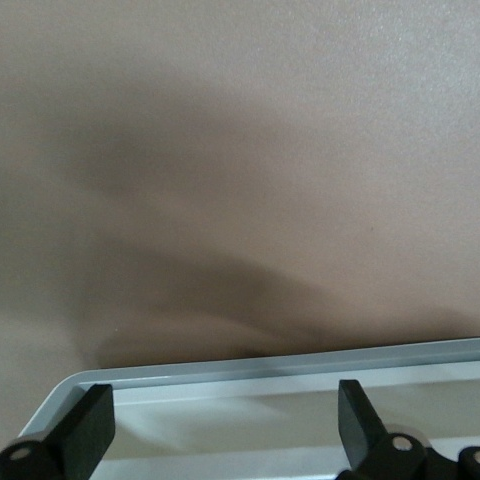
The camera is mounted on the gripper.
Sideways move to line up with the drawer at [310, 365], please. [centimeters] 4 centimeters to the right
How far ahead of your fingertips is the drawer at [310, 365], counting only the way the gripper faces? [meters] 0.04 meters
